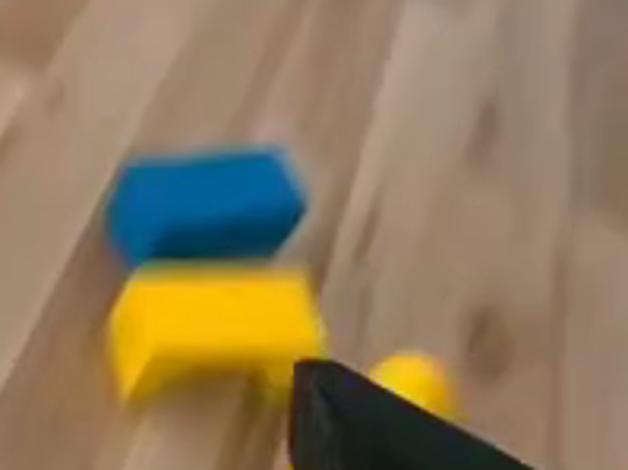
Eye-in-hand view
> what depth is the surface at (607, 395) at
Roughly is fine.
roughly 0.41 m
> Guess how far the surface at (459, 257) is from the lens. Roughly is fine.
roughly 0.43 m
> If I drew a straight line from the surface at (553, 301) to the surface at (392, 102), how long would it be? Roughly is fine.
roughly 0.11 m
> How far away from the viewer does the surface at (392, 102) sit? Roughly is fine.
roughly 0.47 m
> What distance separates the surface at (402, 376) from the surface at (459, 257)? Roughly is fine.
roughly 0.10 m
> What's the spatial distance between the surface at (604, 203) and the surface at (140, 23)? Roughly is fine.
roughly 0.22 m
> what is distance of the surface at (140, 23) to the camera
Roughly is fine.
roughly 0.43 m
